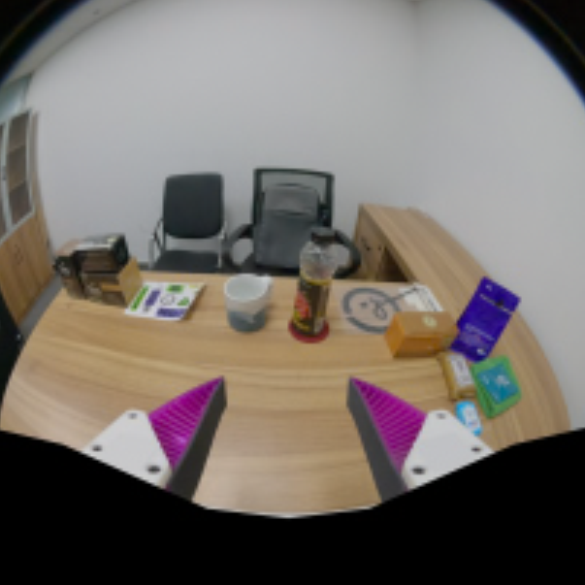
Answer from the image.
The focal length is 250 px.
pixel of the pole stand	Pole stand not visible
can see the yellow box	Yes
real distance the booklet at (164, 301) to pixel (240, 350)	25.2 centimeters
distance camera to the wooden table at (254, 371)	45.8 centimeters
